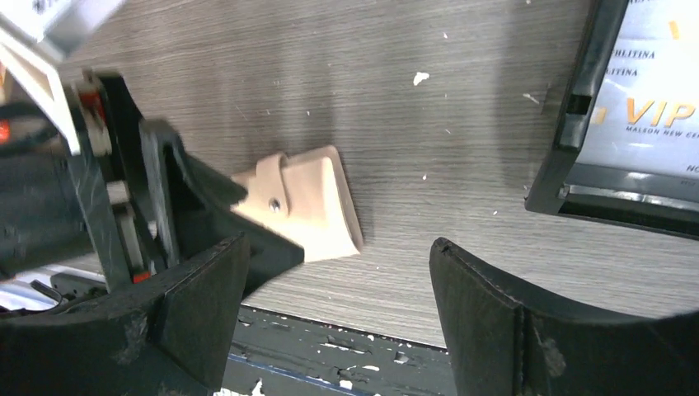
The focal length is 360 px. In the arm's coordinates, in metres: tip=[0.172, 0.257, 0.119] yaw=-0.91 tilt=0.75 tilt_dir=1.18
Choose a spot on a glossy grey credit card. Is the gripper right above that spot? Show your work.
Glossy grey credit card: at (659, 20)
Spot straight below the gripper: (406, 195)
Offset right in the image ≈ 0.117 m
Offset up in the image ≈ 0.095 m
Image right, in the arm's axes = (cos(yaw), sin(yaw)) = (cos(-0.91), sin(-0.91)) = (0.614, -0.790)
Image up, in the arm's axes = (-sin(yaw), cos(yaw)) = (0.790, 0.614)
Move = offset right × image right + offset up × image up = 0.117 × (0.614, -0.790) + 0.095 × (0.790, 0.614) = (0.147, -0.034) m
Goal = tip + move = (0.172, 0.257) + (0.147, -0.034) = (0.319, 0.223) m
Length of the move = √(0.147² + (-0.034)²) = 0.151 m
Lined up (within 0.02 m)? 0.151 ≥ 0.02, so no
